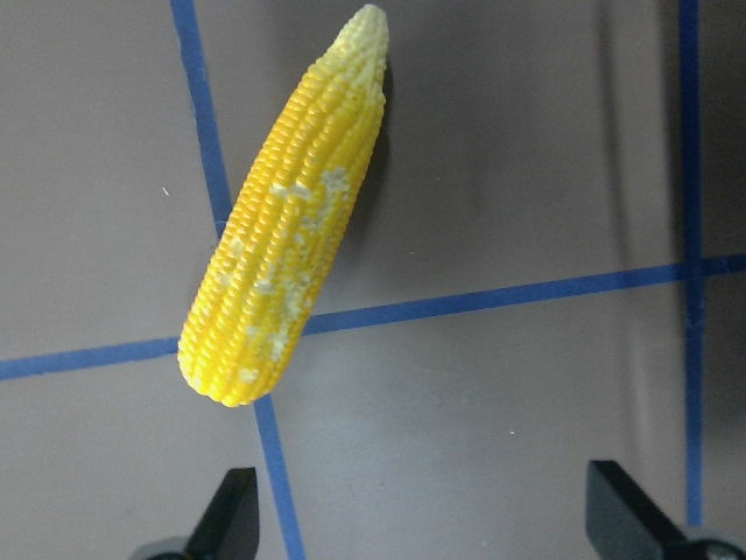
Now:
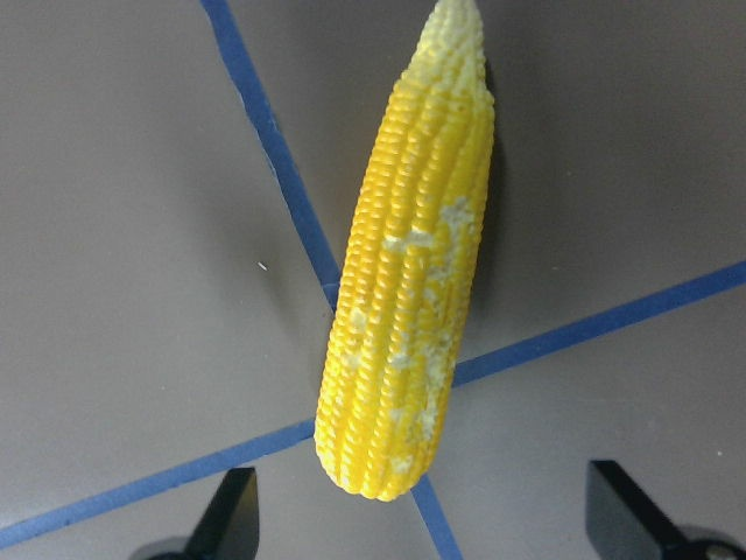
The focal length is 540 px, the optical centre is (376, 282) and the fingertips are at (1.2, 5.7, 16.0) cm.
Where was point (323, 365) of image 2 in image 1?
[199, 285]
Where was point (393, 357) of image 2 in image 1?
[258, 283]
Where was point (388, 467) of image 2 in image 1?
[236, 374]
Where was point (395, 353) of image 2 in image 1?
[261, 280]
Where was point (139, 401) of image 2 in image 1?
[24, 288]
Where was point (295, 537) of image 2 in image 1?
[141, 439]
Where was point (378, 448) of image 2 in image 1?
[230, 356]
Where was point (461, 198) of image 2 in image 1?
[340, 169]
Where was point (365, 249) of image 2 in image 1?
[255, 190]
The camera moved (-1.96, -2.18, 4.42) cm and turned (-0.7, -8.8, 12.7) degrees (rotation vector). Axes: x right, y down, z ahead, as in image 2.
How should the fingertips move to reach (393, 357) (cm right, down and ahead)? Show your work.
Match in image 1: (258, 283)
Lens distortion: small
Without the rotation = (258, 283) rotated by (0.7, 8.8, -12.7) degrees = (344, 293)
Disparity in y = 293 - 357 = -64 px
Pixels from centre = 293 - 282 = 11 px
Depth = (focal length · move down - pixels from centre · move ahead) / disparity = (540 · (-2.18) - 11 · 4.42) / (-64) = (-1177.2 - 48.62) / (-64) = -1225.82 / (-64) = 19.2 cm
Right of the camera = (x - centre x) · depth / focal length = (393 - 376) · 19.2 / 540 = 0.6 cm
Down from the camera = (y - centre y) · depth / focal length = (357 - 282) · 19.2 / 540 = 2.7 cm
Offset = (right, down, depth) - fingertips = (0.6, 2.7, 19.2) - (1.2, 5.7, 16.0) = (-0.6, -3.0, 3.2) cm
Would the fingertips close on that exact spot? no
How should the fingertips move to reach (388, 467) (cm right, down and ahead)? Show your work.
Match in image 1: (236, 374)
Lens distortion: small
Without the rotation = (236, 374) rotated by (0.7, 8.8, -12.7) degrees = (343, 384)
Disparity in y = 384 - 467 = -83 px
Pixels from centre = 384 - 282 = 102 px
Depth = (focal length · move down - pixels from centre · move ahead) / disparity = (540 · (-2.18) - 102 · 4.42) / (-83) = (-1177.2 - 450.84) / (-83) = -1628.04 / (-83) = 19.6 cm
Right of the camera = (x - centre x) · depth / focal length = (388 - 376) · 19.6 / 540 = 0.4 cm
Down from the camera = (y - centre y) · depth / focal length = (467 - 282) · 19.6 / 540 = 6.7 cm
Offset = (right, down, depth) - fingertips = (0.4, 6.7, 19.6) - (1.2, 5.7, 16.0) = (-0.8, 1.0, 3.6) cm
Would the fingertips close on that exact spot? no
